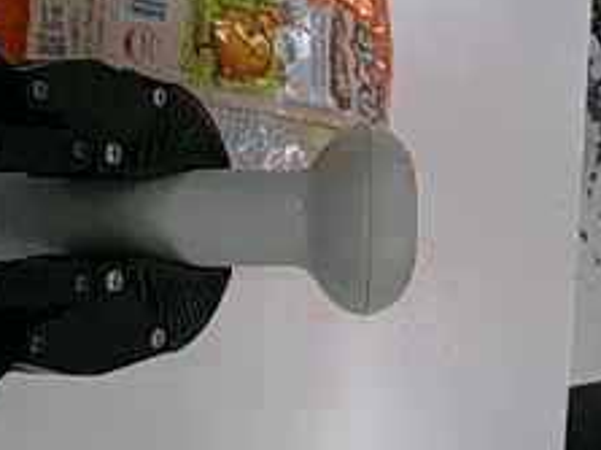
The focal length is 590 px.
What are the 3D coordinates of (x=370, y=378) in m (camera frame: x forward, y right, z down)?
(0.431, 0.053, 0.113)

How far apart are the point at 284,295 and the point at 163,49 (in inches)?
6.96

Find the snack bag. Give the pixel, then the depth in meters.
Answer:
[238,36], 0.296 meters

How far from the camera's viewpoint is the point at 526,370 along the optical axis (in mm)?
520

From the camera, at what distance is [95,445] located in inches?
13.51

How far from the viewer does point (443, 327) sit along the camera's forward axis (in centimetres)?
46.6

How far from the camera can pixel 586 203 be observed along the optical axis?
1751 mm

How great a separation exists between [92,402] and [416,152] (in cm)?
27.1

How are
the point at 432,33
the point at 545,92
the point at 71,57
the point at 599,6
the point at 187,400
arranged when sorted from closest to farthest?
1. the point at 71,57
2. the point at 187,400
3. the point at 432,33
4. the point at 545,92
5. the point at 599,6

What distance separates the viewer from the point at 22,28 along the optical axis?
0.271 meters

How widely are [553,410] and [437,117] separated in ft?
1.035

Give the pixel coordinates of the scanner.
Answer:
(365, 222)

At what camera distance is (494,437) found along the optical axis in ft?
1.645

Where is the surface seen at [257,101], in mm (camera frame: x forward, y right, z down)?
(306, -20, -63)

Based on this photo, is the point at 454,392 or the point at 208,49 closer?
the point at 208,49

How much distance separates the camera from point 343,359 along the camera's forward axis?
0.419m

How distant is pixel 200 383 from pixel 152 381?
0.094ft

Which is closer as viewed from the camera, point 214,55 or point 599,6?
point 214,55

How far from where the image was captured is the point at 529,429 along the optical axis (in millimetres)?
524
